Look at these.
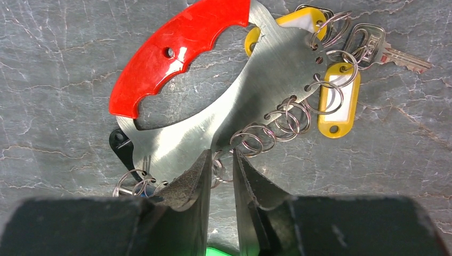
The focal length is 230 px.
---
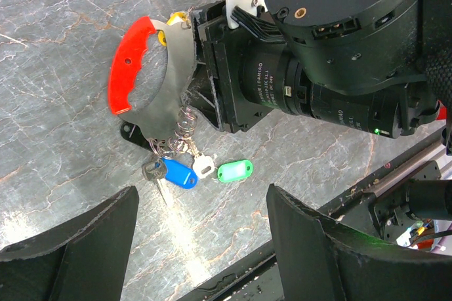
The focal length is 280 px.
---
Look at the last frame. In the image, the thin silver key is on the left.
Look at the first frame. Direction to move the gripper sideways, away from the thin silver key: left.
